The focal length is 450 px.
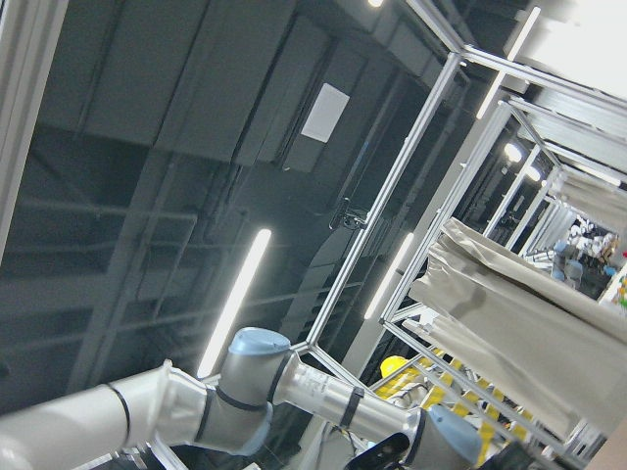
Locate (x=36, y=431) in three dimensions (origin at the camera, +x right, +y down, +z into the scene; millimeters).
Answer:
(-428, 305, 694)

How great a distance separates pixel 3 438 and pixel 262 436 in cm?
47.7

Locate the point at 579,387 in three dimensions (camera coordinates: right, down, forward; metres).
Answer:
(1.034, 0.601, 1.764)

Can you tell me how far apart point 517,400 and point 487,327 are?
0.450 meters

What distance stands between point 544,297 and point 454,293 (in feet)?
1.196

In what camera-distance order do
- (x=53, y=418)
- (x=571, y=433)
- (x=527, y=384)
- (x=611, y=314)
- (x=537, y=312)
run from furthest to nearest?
(x=527, y=384) > (x=571, y=433) > (x=537, y=312) > (x=611, y=314) > (x=53, y=418)

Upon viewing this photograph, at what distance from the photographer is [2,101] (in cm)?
56.2

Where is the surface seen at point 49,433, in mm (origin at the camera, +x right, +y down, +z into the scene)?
(-414, 312, 703)

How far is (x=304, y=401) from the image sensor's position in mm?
969

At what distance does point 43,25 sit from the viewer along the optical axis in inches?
22.23

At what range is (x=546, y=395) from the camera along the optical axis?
2083 mm

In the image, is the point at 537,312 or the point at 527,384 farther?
the point at 527,384

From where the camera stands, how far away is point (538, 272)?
5.899 feet

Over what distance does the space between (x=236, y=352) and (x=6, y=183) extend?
1.732ft

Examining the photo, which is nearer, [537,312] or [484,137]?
[537,312]

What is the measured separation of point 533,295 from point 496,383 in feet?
1.866

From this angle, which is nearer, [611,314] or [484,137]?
[611,314]

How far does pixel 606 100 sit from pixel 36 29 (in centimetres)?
145.2

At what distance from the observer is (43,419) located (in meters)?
0.714

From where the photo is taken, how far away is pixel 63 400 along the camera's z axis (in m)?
0.768

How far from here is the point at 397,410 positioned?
3.252ft

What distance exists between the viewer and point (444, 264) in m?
2.034

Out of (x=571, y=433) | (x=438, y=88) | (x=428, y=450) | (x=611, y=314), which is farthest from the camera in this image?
(x=571, y=433)
